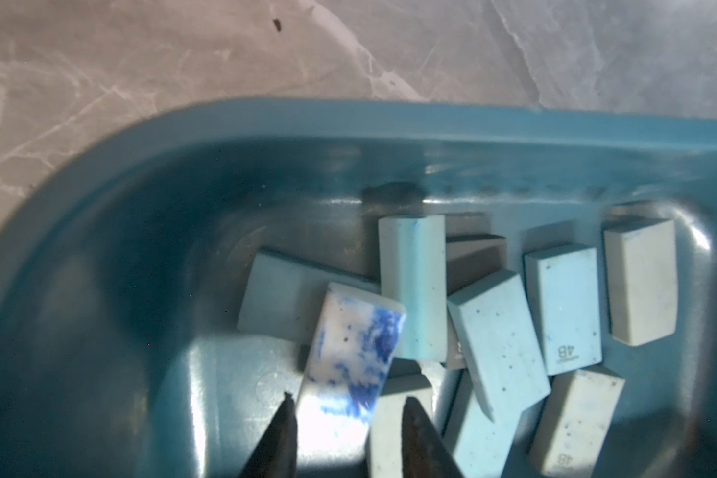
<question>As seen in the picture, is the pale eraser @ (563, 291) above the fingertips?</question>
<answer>Yes.</answer>
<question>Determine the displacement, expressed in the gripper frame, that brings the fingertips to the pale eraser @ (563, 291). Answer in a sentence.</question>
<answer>That's 3.1 inches right, 0.5 inches up and 1.5 inches forward.</answer>
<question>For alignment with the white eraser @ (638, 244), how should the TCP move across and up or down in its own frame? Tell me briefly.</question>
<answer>4.4 inches right and 1.0 inches up.</answer>
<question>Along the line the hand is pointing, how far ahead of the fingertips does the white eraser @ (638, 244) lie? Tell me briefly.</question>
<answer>About 2.0 inches, forward only.</answer>
